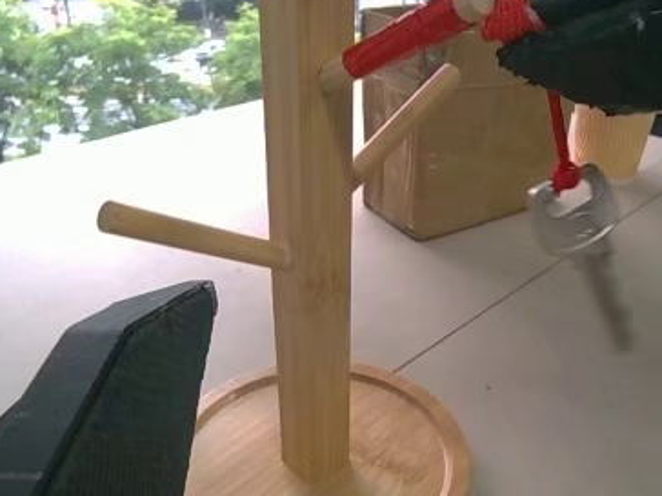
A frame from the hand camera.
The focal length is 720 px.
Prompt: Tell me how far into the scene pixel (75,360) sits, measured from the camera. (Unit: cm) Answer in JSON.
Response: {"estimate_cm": 7.4}

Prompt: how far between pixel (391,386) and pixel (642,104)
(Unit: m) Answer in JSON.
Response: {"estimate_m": 0.202}

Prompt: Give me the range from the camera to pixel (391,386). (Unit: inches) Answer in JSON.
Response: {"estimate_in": 13.0}

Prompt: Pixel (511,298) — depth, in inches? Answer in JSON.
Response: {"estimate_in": 16.7}

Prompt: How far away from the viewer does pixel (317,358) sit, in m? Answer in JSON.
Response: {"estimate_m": 0.267}

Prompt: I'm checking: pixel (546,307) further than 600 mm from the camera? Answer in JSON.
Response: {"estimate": false}

